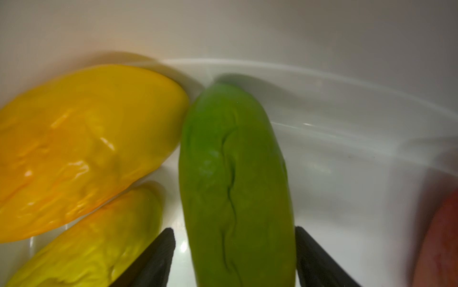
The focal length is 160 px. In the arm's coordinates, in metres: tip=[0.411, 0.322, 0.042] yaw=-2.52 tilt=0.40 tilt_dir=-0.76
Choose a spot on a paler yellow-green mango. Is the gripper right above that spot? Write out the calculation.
Paler yellow-green mango: pixel (91, 129)
Going straight down, the gripper lands at: (234, 214)
Offset right in the image: about -0.055 m
Offset up in the image: about 0.057 m
Image right, in the arm's axes = (cos(yaw), sin(yaw)) = (cos(-2.52), sin(-2.52)) = (-0.813, -0.582)
Image up, in the arm's axes = (-sin(yaw), cos(yaw)) = (0.582, -0.813)
Move = offset right * image right + offset up * image up = -0.055 * (-0.813, -0.582) + 0.057 * (0.582, -0.813) = (0.078, -0.014) m
New position = tip + move = (0.411, 0.322) + (0.078, -0.014) = (0.489, 0.308) m
Length of the move = sqrt(0.078^2 + (-0.014)^2) = 0.079 m
Lined up (within 0.02 m)? 0.079 >= 0.02, so no
